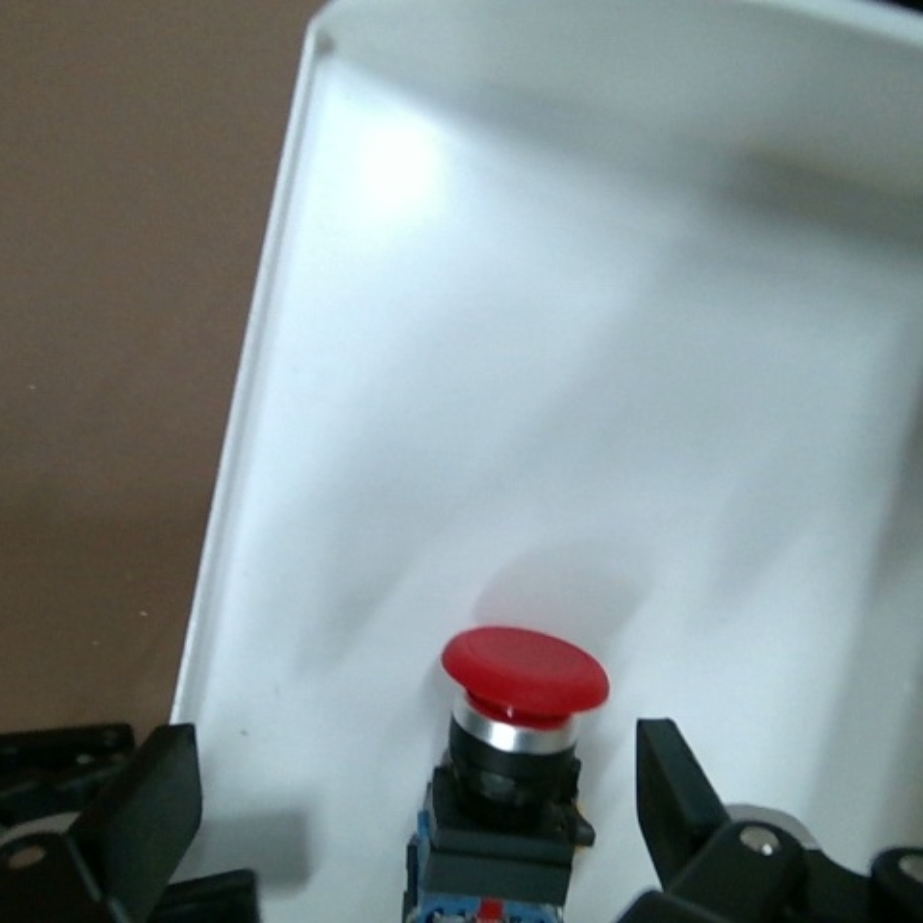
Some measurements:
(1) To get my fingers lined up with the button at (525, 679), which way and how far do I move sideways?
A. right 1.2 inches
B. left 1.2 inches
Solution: A
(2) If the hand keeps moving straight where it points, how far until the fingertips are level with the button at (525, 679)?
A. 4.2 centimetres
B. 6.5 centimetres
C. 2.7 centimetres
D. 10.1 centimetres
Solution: B
